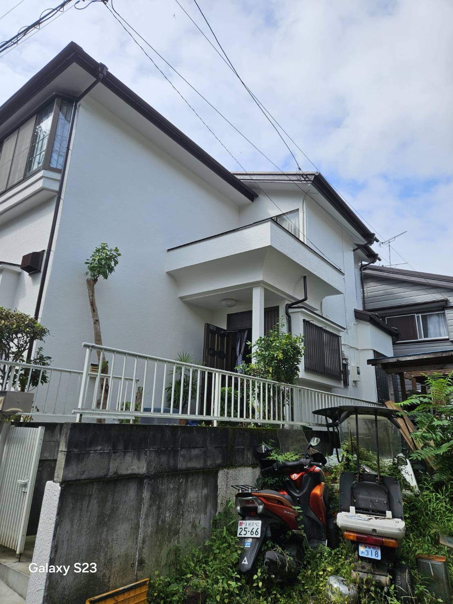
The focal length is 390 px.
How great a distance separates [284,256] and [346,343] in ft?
14.9

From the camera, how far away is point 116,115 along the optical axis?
899 centimetres

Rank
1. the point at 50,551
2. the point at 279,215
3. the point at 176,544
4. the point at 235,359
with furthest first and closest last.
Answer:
the point at 279,215, the point at 235,359, the point at 176,544, the point at 50,551

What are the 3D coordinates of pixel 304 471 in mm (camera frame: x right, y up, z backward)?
(853, -1854, -4320)

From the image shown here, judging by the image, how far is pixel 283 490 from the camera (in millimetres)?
4566

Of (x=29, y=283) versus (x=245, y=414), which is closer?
(x=245, y=414)

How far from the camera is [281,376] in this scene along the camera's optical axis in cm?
666

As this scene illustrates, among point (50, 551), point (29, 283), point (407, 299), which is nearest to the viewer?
point (50, 551)

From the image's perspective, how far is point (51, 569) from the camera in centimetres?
285

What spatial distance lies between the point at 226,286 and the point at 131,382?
2.89m

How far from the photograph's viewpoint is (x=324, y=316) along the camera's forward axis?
10820 mm

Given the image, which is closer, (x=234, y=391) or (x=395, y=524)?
(x=395, y=524)

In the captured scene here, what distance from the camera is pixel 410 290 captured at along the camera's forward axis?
48.0 ft

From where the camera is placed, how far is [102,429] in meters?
3.42

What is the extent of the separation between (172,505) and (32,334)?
3.85 m

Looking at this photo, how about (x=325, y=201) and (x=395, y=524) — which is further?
(x=325, y=201)

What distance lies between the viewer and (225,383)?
5770 millimetres

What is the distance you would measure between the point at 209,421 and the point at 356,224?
398 inches

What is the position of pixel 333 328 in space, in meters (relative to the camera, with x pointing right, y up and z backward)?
(2.82, -0.70, -10.45)

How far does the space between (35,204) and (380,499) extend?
7.92m

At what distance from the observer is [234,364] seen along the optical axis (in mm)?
9859

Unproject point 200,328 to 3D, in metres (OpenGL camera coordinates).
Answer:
(-0.67, -0.68, -9.99)

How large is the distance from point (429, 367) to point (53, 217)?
27.7ft
